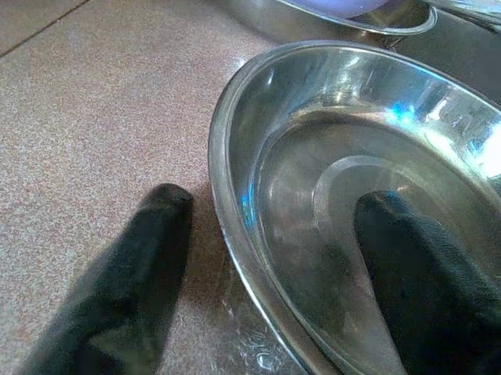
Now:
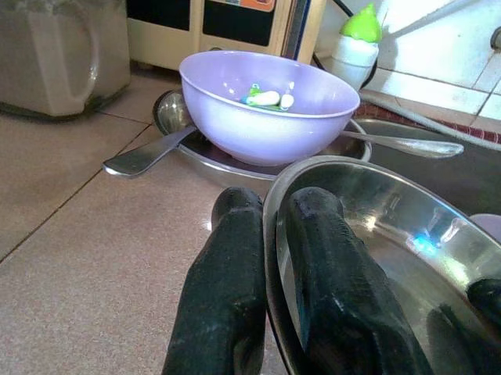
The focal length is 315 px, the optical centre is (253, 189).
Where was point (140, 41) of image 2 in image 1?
out of view
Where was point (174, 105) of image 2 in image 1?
out of view
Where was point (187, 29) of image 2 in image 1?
out of view
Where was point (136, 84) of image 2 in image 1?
out of view
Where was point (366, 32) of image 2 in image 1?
out of view
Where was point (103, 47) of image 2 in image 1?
out of view
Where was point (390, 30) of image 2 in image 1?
out of view
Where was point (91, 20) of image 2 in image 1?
out of view
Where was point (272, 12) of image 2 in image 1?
out of view
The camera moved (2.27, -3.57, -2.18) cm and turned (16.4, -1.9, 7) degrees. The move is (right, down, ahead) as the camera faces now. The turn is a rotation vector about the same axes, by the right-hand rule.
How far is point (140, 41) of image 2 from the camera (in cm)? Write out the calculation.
Match in image 1: out of view, so can't triangulate
Depth by eye ~ 32.8 cm
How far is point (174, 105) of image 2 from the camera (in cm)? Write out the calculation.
Match in image 1: out of view, so can't triangulate
Depth by eye ~ 25.3 cm
